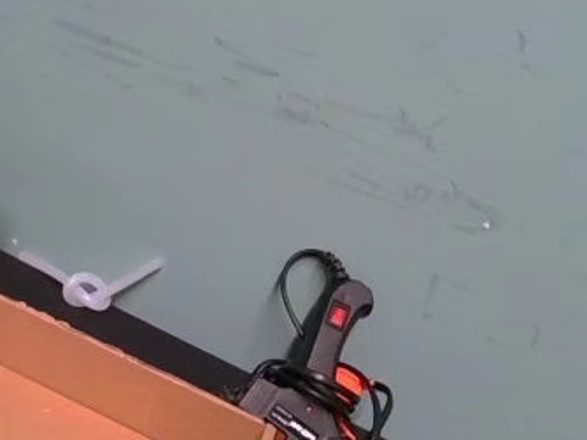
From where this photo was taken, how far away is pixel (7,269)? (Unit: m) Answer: Roughly 0.429 m
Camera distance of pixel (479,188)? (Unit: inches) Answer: Roughly 14.7 in
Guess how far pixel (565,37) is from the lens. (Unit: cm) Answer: Roughly 34.6 cm
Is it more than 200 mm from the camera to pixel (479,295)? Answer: Yes
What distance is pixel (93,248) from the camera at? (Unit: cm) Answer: Roughly 43.1 cm
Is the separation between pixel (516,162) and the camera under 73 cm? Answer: Yes
